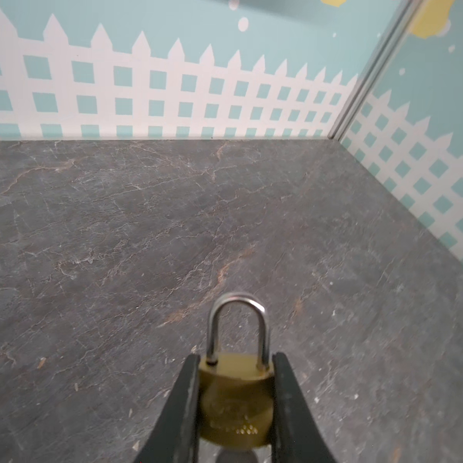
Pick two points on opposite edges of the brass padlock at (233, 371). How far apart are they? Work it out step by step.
Physical size ≈ 2.4 cm
Edge pixels: (199, 371), (273, 371)
Size in the image = 273 − 199 = 74 px
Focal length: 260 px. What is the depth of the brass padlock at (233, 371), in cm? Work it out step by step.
Depth = focal length × physical size ÷ size in the image = 260 × 2.4 ÷ 74 = 8.4 cm
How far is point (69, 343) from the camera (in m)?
0.255
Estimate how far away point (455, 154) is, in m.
0.558
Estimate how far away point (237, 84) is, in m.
0.552
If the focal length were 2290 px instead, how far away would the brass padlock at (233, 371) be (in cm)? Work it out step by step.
Depth = focal length × physical size ÷ size in the image = 2290 × 2.4 ÷ 74 = 74.3 cm
